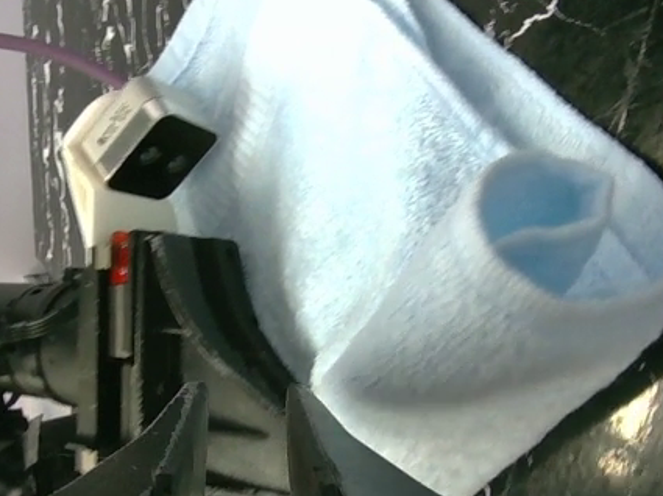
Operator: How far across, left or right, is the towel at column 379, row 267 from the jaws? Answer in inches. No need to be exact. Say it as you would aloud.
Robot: Right by two inches
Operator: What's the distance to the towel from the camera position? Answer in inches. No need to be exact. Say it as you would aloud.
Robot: Eight inches
